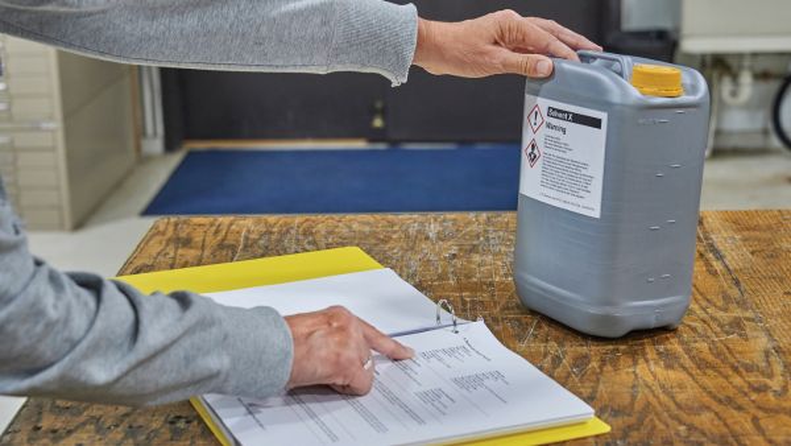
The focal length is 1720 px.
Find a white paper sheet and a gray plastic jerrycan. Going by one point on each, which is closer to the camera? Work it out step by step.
White paper sheet: at (350, 293), depth ≈ 171.4 cm
Gray plastic jerrycan: at (609, 191), depth ≈ 155.6 cm
Depths: 155.6 < 171.4
Closer: gray plastic jerrycan
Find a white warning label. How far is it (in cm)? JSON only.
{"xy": [563, 155], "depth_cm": 158.9}
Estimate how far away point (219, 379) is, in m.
1.407
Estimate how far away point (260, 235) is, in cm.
191.4
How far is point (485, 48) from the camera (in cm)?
173.6
